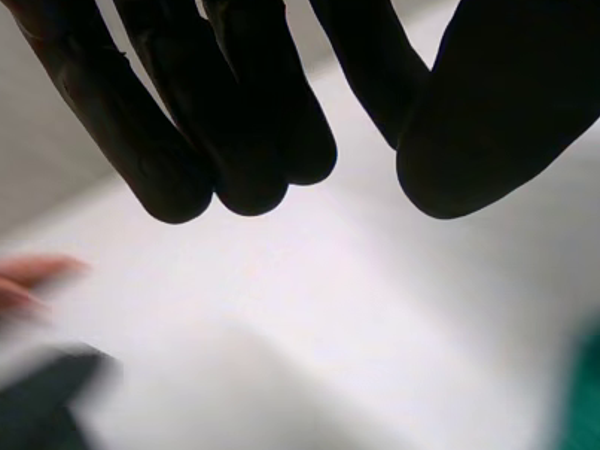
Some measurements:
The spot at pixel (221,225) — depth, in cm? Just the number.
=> 46
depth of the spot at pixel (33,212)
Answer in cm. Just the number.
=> 61
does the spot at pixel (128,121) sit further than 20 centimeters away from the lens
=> No.
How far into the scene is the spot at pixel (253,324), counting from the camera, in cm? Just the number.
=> 33
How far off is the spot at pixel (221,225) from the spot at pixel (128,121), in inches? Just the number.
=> 14
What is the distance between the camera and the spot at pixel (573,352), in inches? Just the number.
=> 9
